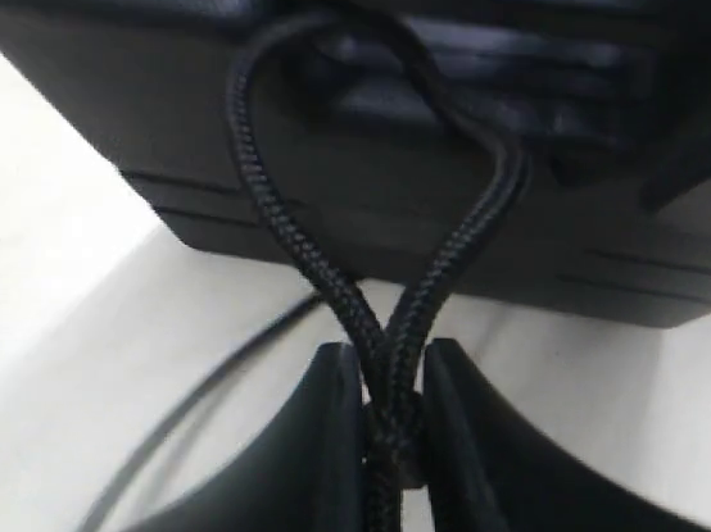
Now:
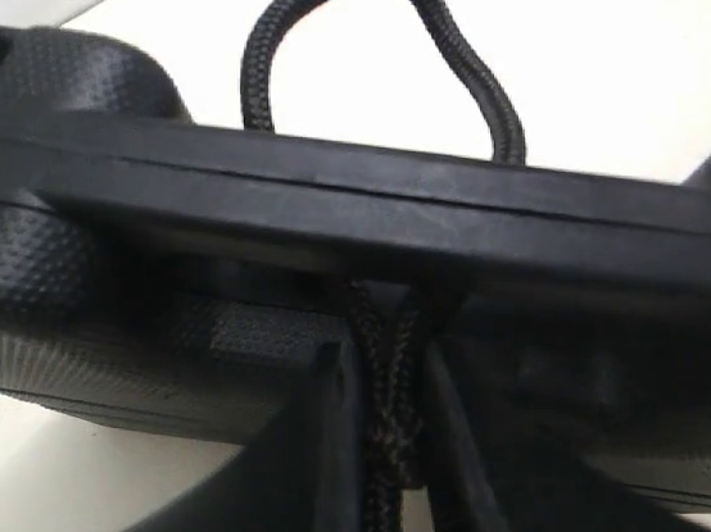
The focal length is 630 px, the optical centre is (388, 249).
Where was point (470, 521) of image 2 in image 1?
on the gripper
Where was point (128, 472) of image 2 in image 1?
[212, 288]
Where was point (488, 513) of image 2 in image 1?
on the gripper
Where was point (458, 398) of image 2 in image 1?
on the gripper
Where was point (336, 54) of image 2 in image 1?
out of view
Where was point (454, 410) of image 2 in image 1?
on the gripper
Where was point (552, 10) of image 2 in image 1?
out of view
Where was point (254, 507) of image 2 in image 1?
on the gripper
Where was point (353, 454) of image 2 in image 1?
on the gripper
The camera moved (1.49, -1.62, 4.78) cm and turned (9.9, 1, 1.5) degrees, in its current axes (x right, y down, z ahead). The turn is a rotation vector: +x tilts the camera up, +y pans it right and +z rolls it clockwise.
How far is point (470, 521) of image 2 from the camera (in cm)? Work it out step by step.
Match in image 1: it moves with the camera, so can't triangulate
Estimated depth: about 6.8 cm
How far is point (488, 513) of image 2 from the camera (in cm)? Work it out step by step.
Match in image 1: it moves with the camera, so can't triangulate
Estimated depth: about 6.2 cm
